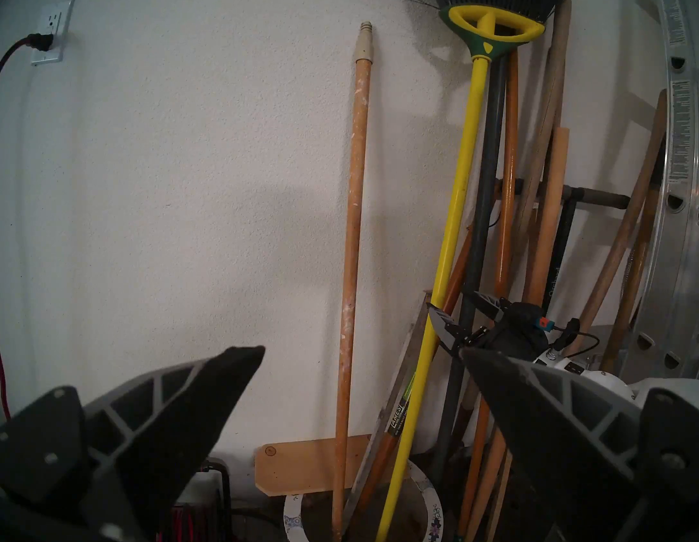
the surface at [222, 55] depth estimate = 18.0 inches.
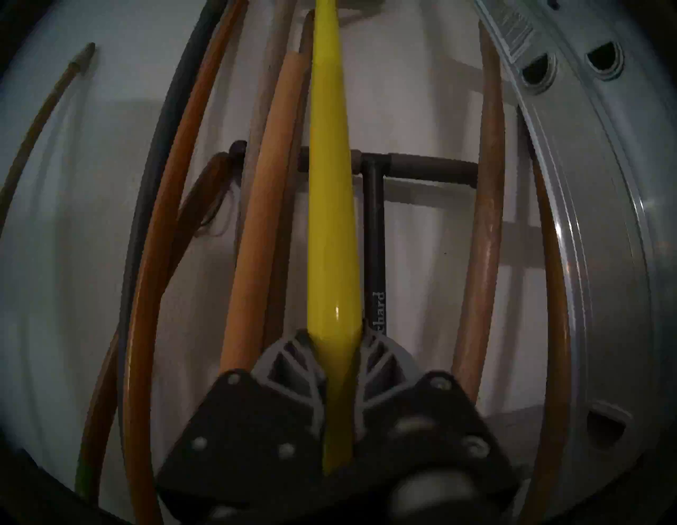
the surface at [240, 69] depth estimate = 14.7 inches.
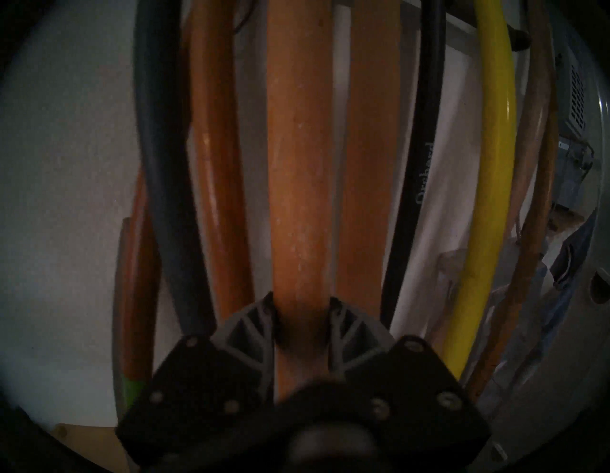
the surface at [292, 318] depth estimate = 4.2 inches.
